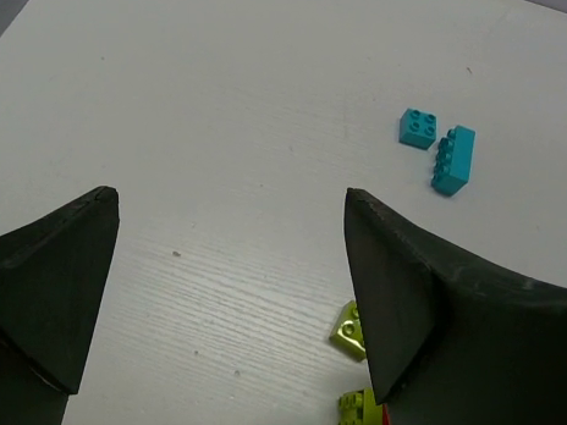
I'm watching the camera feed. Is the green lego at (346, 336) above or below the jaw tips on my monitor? Below.
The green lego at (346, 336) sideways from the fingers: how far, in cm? 8.3 centimetres right.
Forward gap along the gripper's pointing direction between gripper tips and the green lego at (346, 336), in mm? 39 millimetres.
